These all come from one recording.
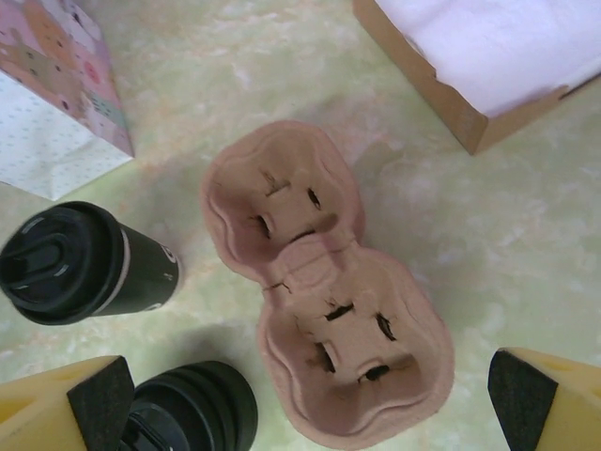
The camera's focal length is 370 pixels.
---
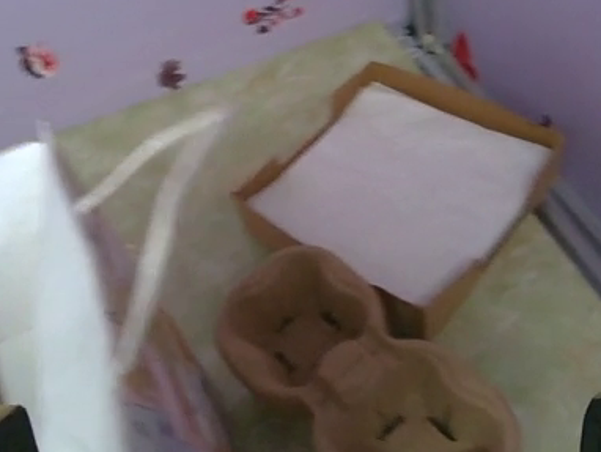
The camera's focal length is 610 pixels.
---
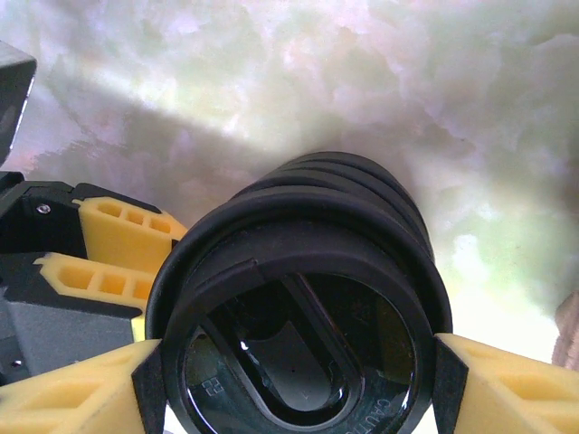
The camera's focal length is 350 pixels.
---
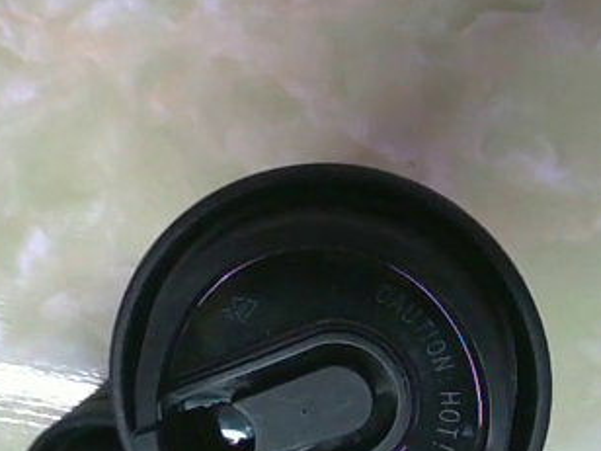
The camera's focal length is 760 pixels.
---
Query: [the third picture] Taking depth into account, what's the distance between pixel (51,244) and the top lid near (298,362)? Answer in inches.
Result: 5.2
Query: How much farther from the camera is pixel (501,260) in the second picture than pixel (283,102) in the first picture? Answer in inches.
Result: 5.3
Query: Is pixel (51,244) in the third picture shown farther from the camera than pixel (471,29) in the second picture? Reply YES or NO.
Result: NO
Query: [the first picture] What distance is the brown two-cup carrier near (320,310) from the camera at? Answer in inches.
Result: 10.1
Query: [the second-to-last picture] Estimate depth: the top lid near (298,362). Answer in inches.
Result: 3.4
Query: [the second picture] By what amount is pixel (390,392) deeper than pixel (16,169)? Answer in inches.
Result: 4.5
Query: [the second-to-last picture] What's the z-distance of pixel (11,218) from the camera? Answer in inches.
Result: 5.3
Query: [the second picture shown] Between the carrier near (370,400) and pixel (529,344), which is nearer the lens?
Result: carrier near (370,400)
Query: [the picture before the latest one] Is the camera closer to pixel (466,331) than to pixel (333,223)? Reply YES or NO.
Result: NO
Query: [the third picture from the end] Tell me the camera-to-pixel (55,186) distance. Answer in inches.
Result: 10.3
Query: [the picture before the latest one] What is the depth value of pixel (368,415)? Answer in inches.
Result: 3.6
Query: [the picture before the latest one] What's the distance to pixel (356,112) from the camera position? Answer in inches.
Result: 6.6
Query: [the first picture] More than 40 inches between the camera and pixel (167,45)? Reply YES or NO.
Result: NO
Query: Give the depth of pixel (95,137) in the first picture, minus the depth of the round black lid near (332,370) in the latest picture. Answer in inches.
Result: 8.3
